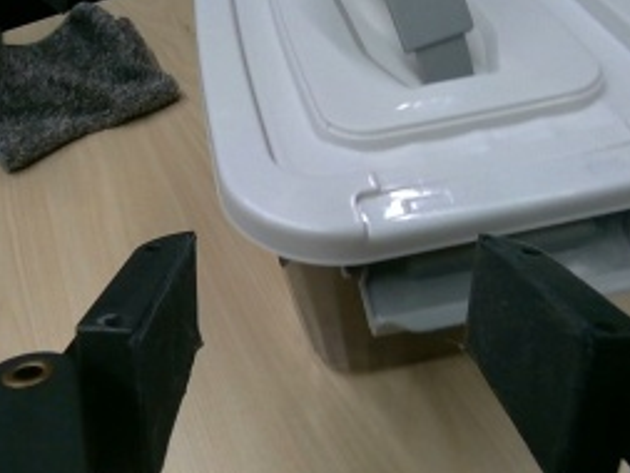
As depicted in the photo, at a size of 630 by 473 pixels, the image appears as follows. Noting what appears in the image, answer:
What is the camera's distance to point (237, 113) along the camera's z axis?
0.603 feet

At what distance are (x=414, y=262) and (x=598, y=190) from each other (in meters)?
0.055

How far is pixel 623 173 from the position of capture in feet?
0.517

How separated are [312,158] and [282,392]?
0.132m

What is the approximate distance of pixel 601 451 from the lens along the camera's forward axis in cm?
7.5

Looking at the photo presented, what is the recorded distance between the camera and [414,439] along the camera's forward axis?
0.241 meters

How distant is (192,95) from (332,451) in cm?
29.7

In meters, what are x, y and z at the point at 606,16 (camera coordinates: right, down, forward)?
(0.110, -0.084, 0.210)

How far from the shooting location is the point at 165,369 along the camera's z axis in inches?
3.10

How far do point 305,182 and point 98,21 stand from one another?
35.1 cm

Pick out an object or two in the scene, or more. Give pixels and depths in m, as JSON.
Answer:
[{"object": "cloth", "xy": [61, 83], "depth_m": 0.388}, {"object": "grey side latch", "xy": [419, 299], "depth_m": 0.164}]

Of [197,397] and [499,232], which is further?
[197,397]

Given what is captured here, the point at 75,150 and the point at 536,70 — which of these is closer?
the point at 536,70

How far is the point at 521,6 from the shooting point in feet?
0.714

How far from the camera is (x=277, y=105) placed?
0.637 ft

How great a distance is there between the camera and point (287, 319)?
11.24 inches

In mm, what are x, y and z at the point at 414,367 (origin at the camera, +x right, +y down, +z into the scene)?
(47, 63, 264)

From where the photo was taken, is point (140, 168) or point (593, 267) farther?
point (140, 168)
